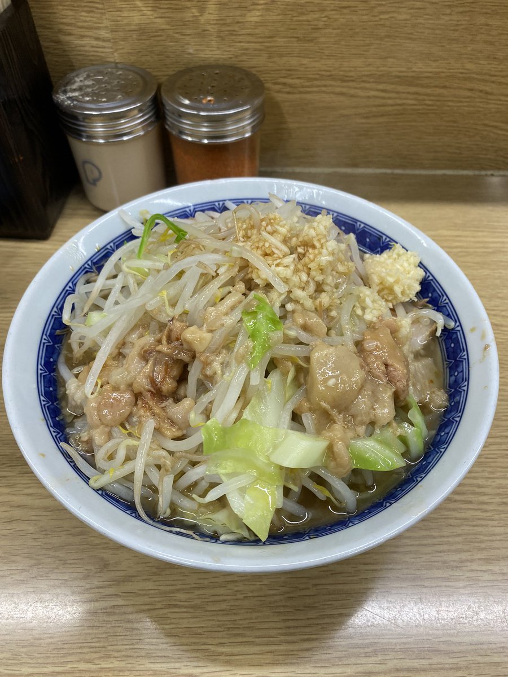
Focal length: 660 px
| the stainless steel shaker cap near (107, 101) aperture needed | 2.2 inches |
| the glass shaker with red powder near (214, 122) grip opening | 2.2 inches |
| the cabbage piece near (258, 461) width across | 1.9 inches |
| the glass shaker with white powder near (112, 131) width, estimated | 2.1 inches |
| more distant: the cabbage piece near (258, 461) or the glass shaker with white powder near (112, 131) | the glass shaker with white powder |
